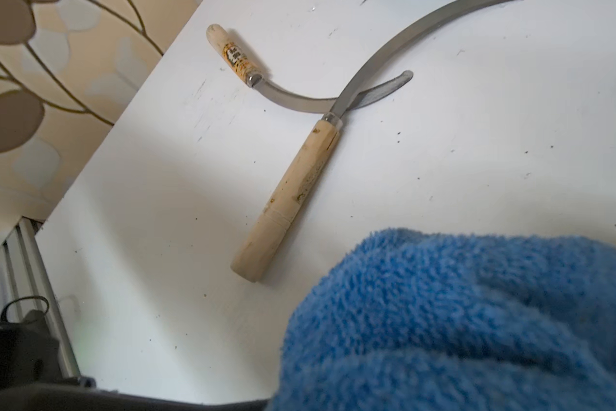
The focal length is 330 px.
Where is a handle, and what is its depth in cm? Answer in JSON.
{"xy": [255, 255], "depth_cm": 23.8}
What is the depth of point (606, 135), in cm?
17.9
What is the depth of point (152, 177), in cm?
38.3
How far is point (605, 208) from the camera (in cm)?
16.6
